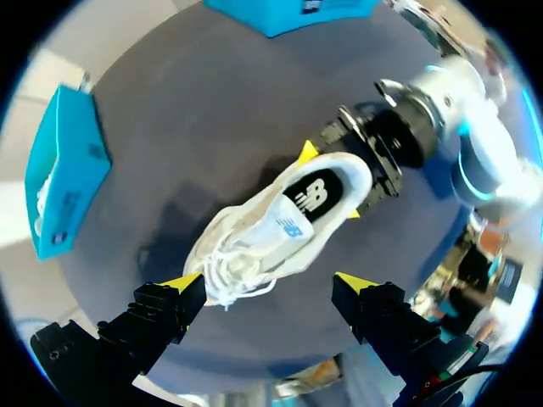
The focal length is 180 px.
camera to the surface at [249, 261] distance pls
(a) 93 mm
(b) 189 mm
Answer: (b) 189 mm
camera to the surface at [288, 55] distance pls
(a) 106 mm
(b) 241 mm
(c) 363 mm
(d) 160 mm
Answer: (b) 241 mm
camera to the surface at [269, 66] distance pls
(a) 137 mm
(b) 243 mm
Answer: (b) 243 mm
